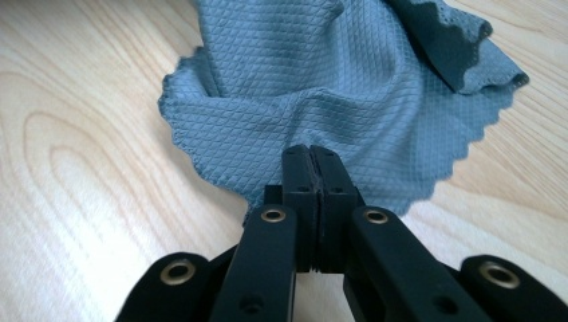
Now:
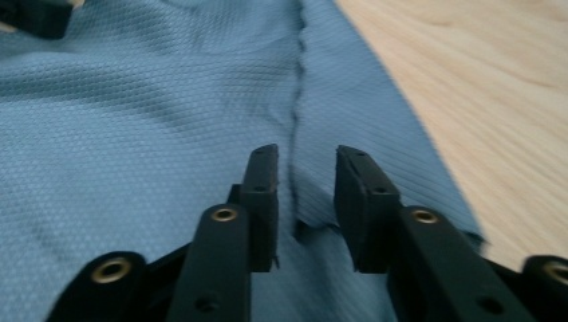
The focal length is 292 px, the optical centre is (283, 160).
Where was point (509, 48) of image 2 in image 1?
out of view
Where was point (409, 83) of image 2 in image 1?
hidden
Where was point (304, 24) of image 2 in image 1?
out of view
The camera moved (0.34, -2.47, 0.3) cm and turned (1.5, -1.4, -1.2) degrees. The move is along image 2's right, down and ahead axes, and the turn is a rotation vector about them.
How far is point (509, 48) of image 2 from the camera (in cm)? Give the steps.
Same point in image 1: out of view, so can't triangulate
Depth ≈ 16.9 cm
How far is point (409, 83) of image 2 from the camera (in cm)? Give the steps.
Same point in image 1: hidden, so can't triangulate
Depth ≈ 15.3 cm
